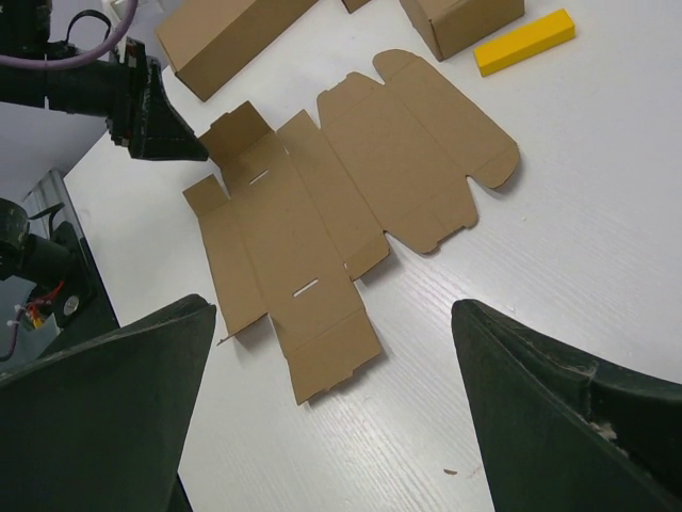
> If the gripper was sweeping rightward in the camera view to line up with the yellow block located at 550,31 and stopped now, which describes its error, overshot or stopped short?
stopped short
> Holding the yellow block located at 550,31 still, which way must the gripper be shifted, right or left as the camera sees it, to end up at the yellow block located at 550,31?
right
